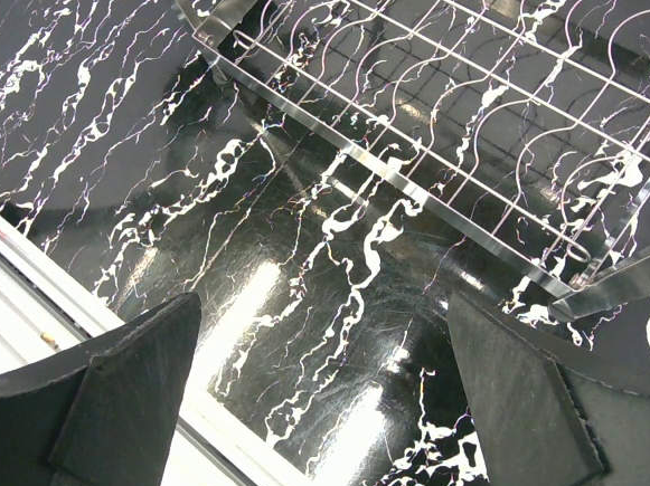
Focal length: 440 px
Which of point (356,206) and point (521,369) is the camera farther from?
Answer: Point (356,206).
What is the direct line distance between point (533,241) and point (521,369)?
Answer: 29.0 cm.
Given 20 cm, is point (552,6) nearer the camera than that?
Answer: No.
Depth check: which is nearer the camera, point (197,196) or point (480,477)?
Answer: Point (480,477).
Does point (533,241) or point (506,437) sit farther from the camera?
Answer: Point (533,241).
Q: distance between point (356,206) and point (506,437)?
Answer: 29.9 cm.
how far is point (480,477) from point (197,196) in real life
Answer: 33.9 cm.
